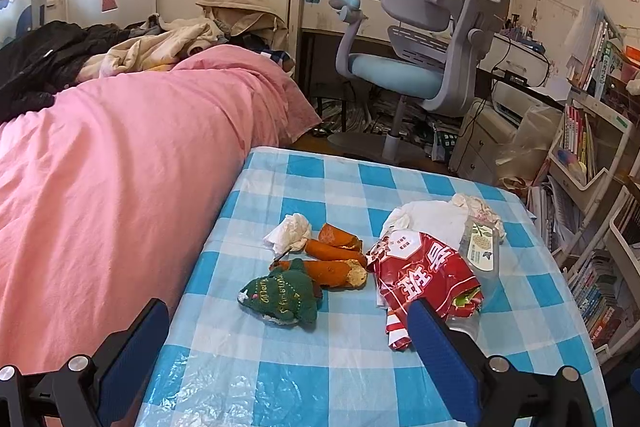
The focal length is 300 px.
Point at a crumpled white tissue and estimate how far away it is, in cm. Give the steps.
Position in the image: (291, 231)
Opposite edges: (277, 225), (302, 251)
Span in the image = √((302 - 277)² + (251 - 225)²) = 36 px
Real span ≈ 3.7 cm
Depth = focal length · real span / span in the image = 300 · 3.7 / 36 = 30.8 cm
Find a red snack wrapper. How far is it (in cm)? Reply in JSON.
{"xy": [423, 274], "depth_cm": 25.0}
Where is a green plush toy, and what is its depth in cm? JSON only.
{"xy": [281, 295], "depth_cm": 24.0}
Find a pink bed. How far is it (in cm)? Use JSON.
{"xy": [48, 194], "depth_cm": 25.3}
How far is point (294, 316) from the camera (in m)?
0.239
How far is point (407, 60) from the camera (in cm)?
66.2
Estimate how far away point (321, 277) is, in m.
0.273
